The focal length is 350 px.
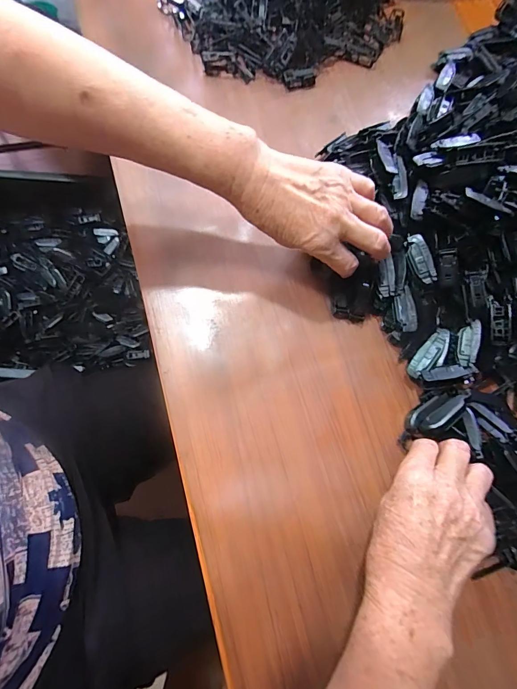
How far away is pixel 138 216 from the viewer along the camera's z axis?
1.249 ft

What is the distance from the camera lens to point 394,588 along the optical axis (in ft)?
0.75

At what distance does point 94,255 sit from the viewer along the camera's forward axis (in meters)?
0.76

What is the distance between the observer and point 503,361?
33.3cm

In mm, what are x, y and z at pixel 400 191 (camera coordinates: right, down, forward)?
(144, -155, 353)

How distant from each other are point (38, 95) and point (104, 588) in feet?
1.54

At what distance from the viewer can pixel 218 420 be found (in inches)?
13.30

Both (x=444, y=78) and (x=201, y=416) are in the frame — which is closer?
(x=201, y=416)

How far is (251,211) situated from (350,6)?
389mm

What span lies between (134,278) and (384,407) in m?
0.61

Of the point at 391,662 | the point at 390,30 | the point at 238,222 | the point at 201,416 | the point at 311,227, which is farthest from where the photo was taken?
the point at 390,30

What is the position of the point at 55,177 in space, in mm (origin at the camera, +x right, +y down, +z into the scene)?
(-418, -344, 715)

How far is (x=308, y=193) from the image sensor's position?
0.914 ft

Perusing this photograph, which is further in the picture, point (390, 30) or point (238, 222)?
point (390, 30)

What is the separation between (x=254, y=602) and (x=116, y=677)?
0.21m

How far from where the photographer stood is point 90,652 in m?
0.37

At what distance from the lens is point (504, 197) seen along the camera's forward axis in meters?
0.33

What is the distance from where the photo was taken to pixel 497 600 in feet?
1.02

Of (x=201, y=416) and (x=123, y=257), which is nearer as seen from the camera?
(x=201, y=416)

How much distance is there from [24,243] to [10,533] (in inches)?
28.02

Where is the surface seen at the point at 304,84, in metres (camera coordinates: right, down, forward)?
(0.058, -0.328, 0.438)

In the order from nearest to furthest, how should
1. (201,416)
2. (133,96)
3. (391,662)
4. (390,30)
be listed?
(391,662) < (133,96) < (201,416) < (390,30)

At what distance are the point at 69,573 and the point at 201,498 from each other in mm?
170
